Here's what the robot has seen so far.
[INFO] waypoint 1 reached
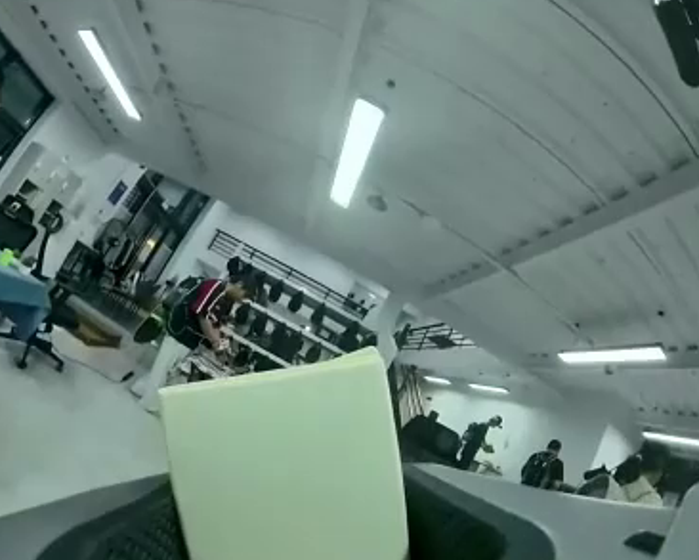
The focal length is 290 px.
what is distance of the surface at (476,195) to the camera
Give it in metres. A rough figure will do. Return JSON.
{"value_m": 2.4}

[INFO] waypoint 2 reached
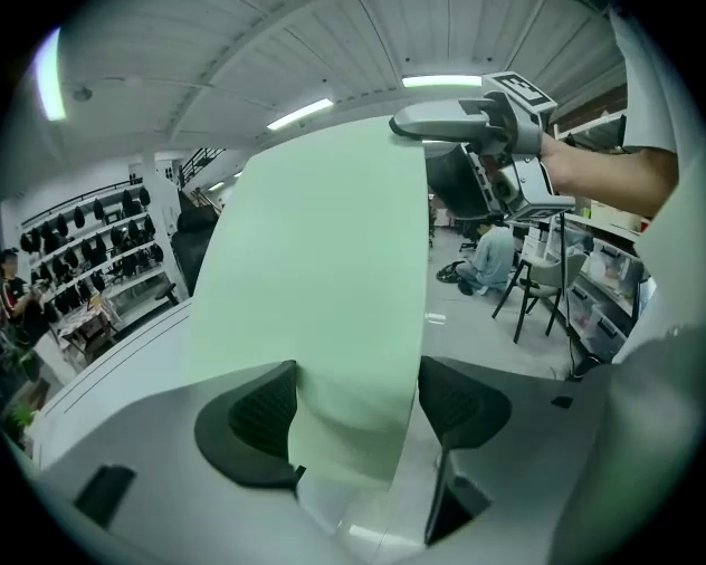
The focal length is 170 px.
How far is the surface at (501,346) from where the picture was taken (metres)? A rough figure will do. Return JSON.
{"value_m": 1.0}

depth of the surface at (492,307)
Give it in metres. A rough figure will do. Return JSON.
{"value_m": 1.5}

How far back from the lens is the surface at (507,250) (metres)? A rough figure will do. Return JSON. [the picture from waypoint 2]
{"value_m": 1.3}

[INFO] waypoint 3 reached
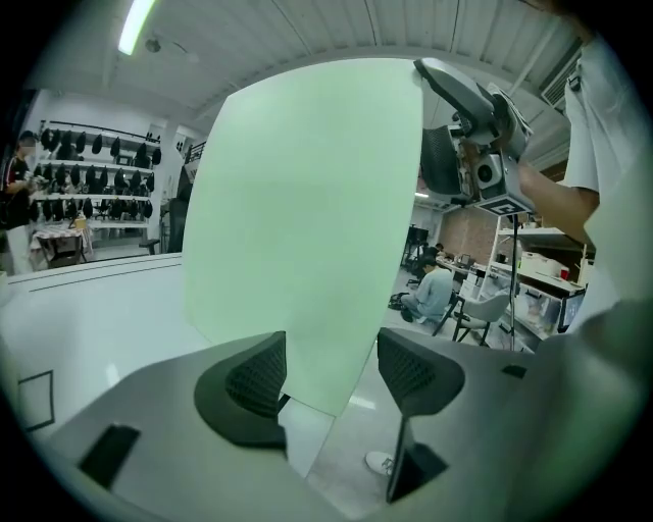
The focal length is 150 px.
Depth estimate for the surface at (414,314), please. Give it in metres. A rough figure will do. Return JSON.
{"value_m": 1.9}

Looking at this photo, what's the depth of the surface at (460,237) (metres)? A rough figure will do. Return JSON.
{"value_m": 3.7}

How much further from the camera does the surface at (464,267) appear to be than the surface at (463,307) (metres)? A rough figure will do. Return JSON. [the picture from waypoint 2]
{"value_m": 0.4}

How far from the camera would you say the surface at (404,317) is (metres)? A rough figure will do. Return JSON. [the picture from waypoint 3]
{"value_m": 1.9}

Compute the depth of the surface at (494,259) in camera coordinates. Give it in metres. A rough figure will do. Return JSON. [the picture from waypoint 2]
{"value_m": 1.4}

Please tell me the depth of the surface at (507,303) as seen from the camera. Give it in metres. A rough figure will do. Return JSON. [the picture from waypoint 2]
{"value_m": 1.5}

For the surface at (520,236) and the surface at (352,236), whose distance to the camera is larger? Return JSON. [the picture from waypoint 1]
{"value": "surface at (352,236)"}

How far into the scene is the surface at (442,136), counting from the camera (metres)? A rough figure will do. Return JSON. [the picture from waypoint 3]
{"value_m": 0.1}

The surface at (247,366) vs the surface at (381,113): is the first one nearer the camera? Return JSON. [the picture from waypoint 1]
{"value": false}

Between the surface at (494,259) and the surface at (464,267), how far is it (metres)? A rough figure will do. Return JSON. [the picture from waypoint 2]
{"value_m": 0.5}

